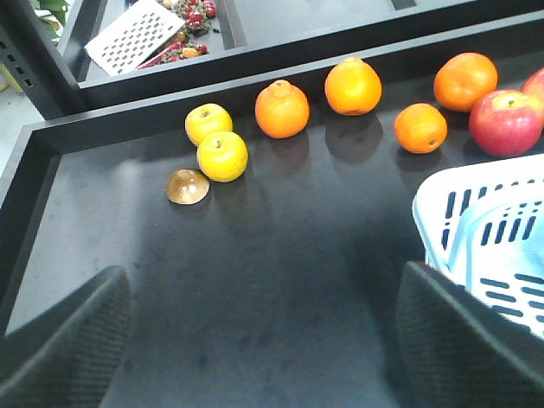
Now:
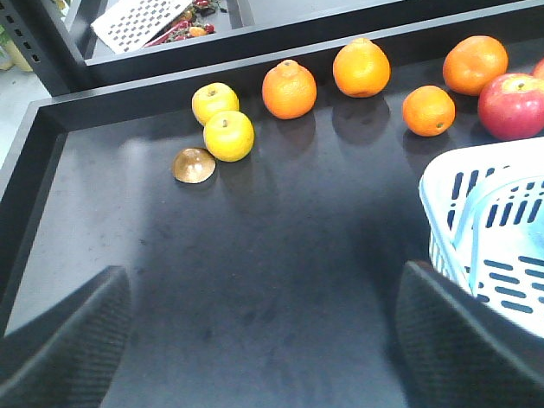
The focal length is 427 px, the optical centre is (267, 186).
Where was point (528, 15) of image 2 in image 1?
[516, 31]
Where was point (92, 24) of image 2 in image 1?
[85, 46]
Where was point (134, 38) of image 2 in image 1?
[127, 60]
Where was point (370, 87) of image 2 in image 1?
[362, 106]
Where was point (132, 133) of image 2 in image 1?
[126, 155]
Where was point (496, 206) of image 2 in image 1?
[490, 224]
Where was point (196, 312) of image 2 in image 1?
[191, 337]
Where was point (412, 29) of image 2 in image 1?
[402, 48]
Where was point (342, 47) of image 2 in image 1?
[333, 67]
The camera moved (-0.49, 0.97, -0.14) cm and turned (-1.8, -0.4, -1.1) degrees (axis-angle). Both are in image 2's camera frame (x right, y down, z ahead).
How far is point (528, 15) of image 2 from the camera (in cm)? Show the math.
Match in image 1: (516, 31)
Lens distortion: small
Corrected for the turn = (516, 31) rotated by (1.8, 0.4, 1.1) degrees = (526, 20)
Disparity in y = 20 - 15 = 5 px, too small to triangulate
Depth ~ 73.1 cm
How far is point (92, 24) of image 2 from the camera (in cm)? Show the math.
Match in image 1: (85, 46)
Lens distortion: small
Corrected for the turn = (85, 46) rotated by (1.8, 0.4, 1.1) degrees = (89, 28)
Disparity in y = 28 - 24 = 4 px, too small to triangulate
Depth ~ 104.8 cm
